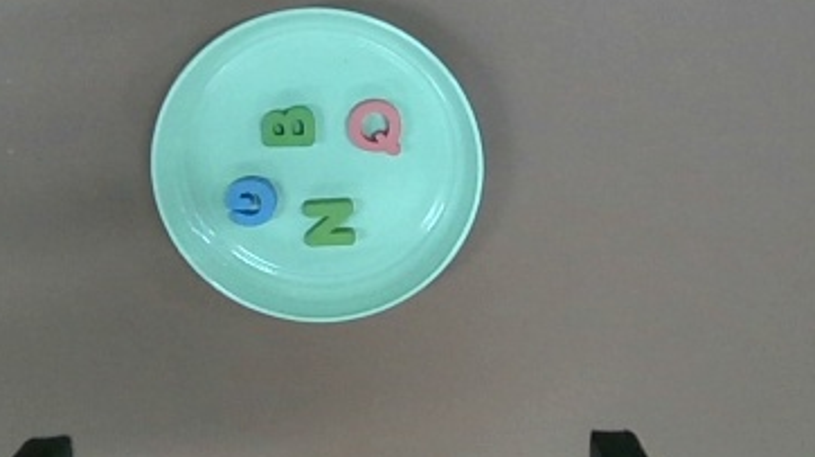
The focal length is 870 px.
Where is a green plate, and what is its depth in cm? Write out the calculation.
Pixel: (318, 160)
Edge pixels: (151, 165), (482, 165)
Apparent span = 482 − 151 = 331 px
True span ≈ 19.8 cm
Depth = focal length × true span ÷ apparent span = 870 × 19.8 ÷ 331 = 52.0 cm
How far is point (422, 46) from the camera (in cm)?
50.1
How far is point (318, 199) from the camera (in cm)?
54.9
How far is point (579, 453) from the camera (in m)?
0.61
